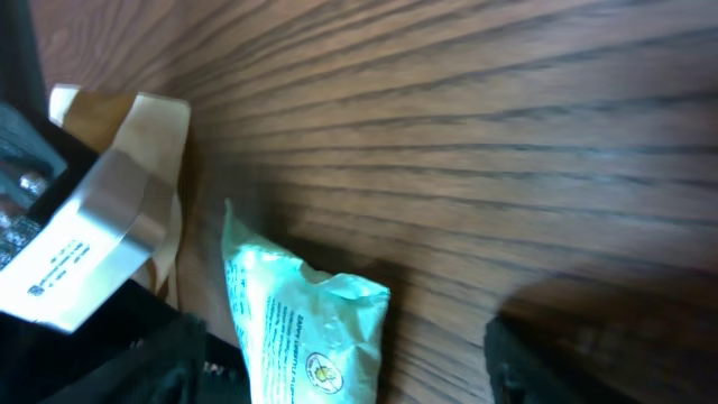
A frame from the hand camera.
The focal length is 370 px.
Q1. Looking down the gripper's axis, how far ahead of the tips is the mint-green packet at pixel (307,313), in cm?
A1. 1

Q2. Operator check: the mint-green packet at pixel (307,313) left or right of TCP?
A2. left

